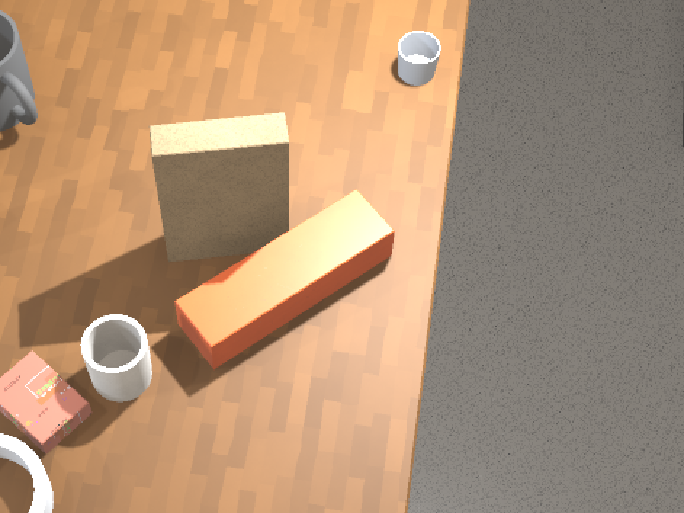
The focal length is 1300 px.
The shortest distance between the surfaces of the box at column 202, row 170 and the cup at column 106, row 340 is 8.0 cm.
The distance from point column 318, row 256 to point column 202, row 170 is 11.9 cm.
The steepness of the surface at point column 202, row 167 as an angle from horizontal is 90°.
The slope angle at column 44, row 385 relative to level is 0°.
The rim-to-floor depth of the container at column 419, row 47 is 2.6 cm.
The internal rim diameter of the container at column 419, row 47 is 3.2 cm.
